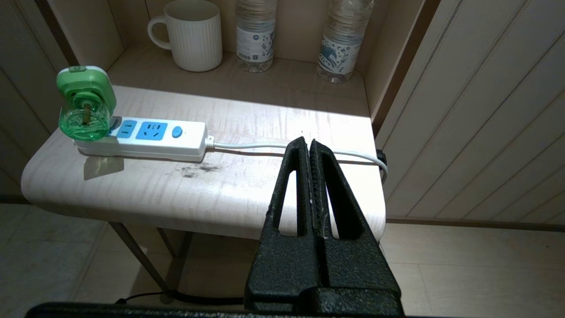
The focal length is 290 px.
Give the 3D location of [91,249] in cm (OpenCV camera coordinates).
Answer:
(-64.2, 30.2, 95.8)

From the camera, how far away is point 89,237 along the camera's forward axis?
987mm

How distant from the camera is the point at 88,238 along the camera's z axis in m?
0.984

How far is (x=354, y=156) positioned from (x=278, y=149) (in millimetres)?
108

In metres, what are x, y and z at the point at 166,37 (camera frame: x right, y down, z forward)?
(-0.219, -0.228, 0.536)

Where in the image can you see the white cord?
(265, 145)

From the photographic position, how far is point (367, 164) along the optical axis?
1.355 ft

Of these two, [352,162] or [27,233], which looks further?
[27,233]

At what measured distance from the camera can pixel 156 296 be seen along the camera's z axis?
0.888 metres

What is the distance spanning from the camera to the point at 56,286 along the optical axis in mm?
876

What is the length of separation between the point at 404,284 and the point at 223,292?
630 millimetres

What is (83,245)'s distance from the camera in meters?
0.965

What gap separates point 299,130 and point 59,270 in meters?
0.952

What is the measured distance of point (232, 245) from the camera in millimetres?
1015

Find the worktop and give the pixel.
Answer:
[246, 194]

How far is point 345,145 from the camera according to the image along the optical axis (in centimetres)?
42.7

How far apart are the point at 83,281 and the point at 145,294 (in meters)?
0.201

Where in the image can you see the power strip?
[145, 139]

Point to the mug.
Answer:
(194, 33)

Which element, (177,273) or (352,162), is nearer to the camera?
(352,162)
